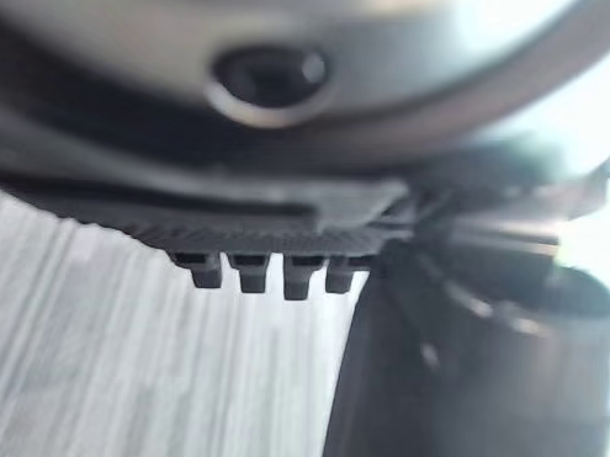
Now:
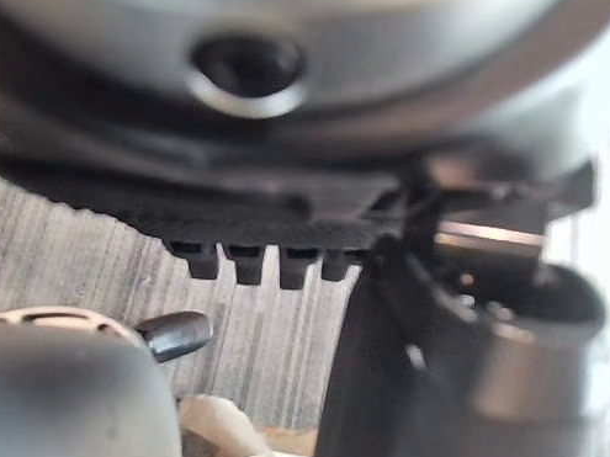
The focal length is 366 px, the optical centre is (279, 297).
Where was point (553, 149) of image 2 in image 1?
moved
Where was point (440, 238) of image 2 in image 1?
moved
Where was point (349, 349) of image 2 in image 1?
on the gripper
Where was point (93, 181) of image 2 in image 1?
on the gripper
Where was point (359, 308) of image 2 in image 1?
on the gripper
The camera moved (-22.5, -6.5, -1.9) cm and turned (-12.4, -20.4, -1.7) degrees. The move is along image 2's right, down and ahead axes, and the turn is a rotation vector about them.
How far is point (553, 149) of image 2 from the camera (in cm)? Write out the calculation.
Same point in image 1: it moved, so can't triangulate
Depth ≈ 5.1 cm
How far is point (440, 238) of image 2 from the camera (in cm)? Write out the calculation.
Same point in image 1: it moved, so can't triangulate
Depth ≈ 5.4 cm
